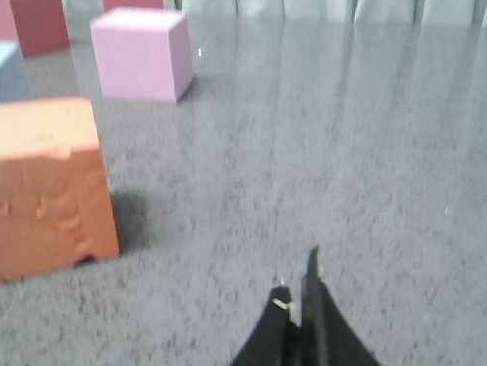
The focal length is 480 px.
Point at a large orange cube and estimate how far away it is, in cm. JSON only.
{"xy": [46, 213], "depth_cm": 21.2}
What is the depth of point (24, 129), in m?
0.218
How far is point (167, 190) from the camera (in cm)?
29.2
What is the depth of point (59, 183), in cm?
20.8
